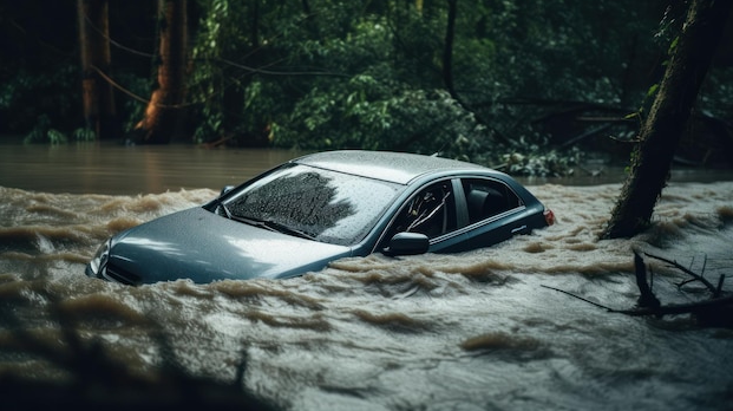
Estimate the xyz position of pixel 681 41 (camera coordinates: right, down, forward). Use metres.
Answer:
(3.14, -1.63, 8.34)

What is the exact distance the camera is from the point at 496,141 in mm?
18015

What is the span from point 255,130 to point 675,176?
10.3 m

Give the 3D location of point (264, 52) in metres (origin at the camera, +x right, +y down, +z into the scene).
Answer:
(-2.66, -4.01, 21.96)

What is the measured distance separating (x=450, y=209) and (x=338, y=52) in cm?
1425

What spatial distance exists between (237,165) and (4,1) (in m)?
11.0

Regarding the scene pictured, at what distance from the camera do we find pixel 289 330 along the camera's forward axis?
539 cm

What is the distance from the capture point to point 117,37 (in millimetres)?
24696

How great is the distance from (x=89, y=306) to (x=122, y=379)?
1.01m

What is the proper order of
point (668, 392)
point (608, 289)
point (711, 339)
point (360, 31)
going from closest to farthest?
point (668, 392) < point (711, 339) < point (608, 289) < point (360, 31)

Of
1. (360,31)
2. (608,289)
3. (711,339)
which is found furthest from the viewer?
(360,31)

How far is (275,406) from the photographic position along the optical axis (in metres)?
4.30

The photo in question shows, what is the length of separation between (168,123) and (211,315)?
16.5 m

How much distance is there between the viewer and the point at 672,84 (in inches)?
329

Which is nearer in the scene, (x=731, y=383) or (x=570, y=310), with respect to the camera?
(x=731, y=383)

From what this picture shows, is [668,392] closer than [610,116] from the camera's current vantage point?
Yes

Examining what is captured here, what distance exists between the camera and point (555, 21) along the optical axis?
2369 cm

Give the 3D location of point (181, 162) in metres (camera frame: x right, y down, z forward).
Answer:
(-3.87, -0.90, 17.50)

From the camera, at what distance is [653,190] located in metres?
8.66

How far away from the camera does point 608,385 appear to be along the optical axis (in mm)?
4819

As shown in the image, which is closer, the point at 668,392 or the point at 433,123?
the point at 668,392

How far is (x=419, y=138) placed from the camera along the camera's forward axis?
58.5 feet

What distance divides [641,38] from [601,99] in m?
3.70
